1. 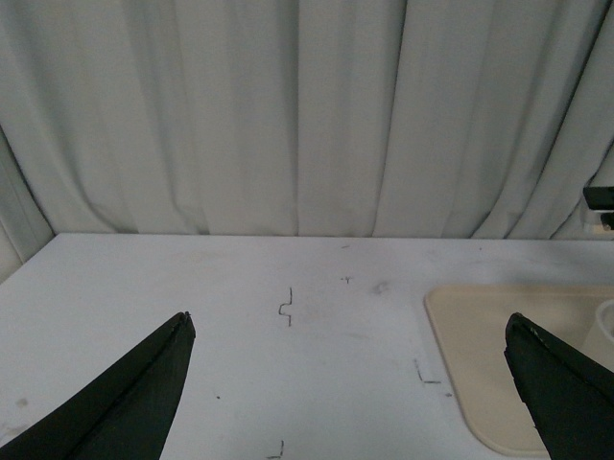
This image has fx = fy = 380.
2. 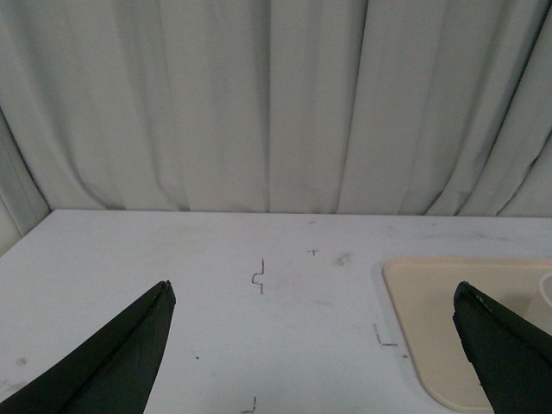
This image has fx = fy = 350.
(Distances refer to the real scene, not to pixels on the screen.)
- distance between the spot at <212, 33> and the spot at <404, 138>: 31 cm.
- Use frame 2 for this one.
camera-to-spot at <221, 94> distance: 48 cm.
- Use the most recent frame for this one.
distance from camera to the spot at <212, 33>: 44 cm.
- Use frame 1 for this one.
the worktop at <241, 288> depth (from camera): 51 cm.
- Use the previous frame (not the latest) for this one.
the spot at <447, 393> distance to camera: 37 cm.
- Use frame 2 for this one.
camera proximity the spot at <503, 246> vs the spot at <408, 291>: The spot at <408, 291>.
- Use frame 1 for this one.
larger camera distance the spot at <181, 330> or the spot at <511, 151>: The spot at <511, 151>.
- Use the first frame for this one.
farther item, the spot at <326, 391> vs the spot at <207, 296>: The spot at <207, 296>.
